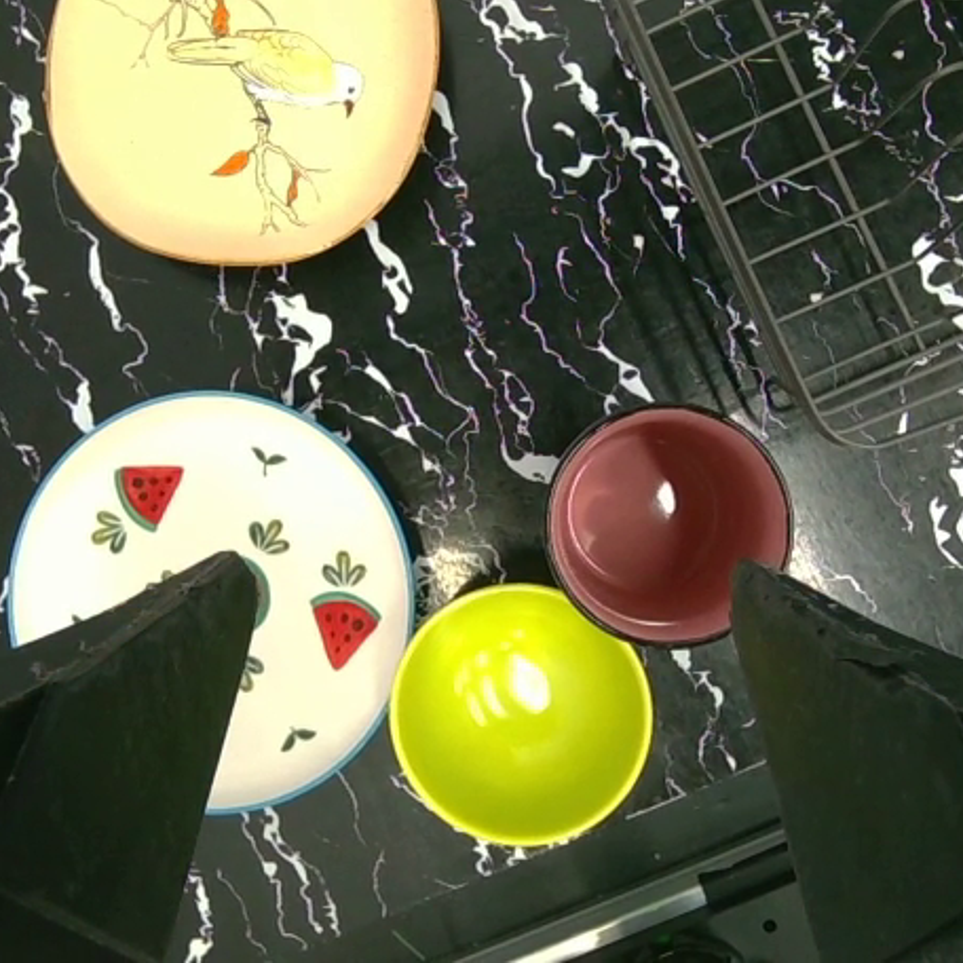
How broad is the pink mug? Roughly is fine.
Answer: About 84 mm across.
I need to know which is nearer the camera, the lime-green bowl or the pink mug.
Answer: That would be the pink mug.
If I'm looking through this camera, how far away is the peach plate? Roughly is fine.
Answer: Maybe 415 mm.
